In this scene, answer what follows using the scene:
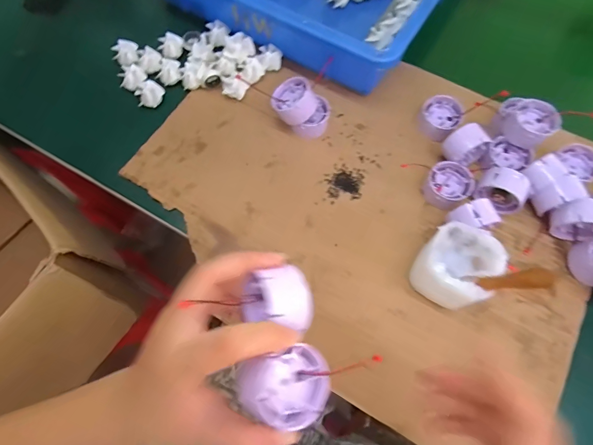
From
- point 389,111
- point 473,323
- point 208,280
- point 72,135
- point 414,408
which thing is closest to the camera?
point 208,280

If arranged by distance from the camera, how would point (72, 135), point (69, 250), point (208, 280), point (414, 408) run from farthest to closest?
point (72, 135), point (69, 250), point (414, 408), point (208, 280)

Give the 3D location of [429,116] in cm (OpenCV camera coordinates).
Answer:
(15.6, -12.4, 41.5)

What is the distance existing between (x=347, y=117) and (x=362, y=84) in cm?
4.2

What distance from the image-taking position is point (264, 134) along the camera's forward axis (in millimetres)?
438

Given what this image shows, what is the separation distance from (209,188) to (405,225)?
0.732 ft

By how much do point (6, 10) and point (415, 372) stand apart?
78.3cm

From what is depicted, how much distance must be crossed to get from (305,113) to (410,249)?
0.188 metres

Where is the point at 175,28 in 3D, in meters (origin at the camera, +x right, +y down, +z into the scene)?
(-0.187, -0.298, 0.544)

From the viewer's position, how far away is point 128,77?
443mm

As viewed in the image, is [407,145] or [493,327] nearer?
[493,327]

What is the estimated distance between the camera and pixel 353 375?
33.8 centimetres

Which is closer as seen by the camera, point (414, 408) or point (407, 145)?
point (414, 408)

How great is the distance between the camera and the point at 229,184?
0.409 metres

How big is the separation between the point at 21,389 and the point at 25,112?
20.65 inches

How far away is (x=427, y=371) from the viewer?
1.065 feet

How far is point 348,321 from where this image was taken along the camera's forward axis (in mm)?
354

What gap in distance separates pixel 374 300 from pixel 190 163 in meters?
0.260

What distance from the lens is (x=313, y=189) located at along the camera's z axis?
0.405 meters

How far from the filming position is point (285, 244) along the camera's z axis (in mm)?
386

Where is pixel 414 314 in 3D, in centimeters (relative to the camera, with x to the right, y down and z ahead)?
(11.6, 9.0, 34.8)

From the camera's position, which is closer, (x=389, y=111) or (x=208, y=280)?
(x=208, y=280)

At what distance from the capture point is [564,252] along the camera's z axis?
372 mm
